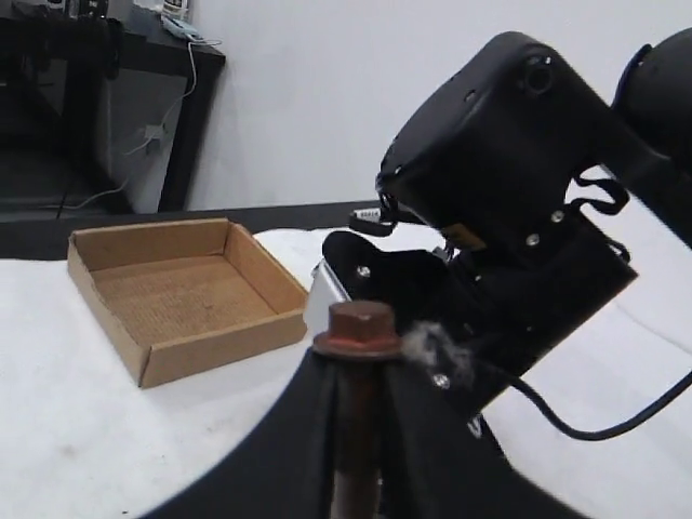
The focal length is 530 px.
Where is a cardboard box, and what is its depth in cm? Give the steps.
Location: (185, 293)
Endpoints: (94, 315), (275, 259)
Size in the image = sqrt((275 - 94)^2 + (315 - 259)^2) = 189 px
Real size ≈ 16.6 cm
Distance from the camera = focal length * real size / size in the image = 530 * 16.6 / 189 = 46.6 cm
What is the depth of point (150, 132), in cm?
160.9
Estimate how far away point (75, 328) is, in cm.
41.1
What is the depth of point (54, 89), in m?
2.074
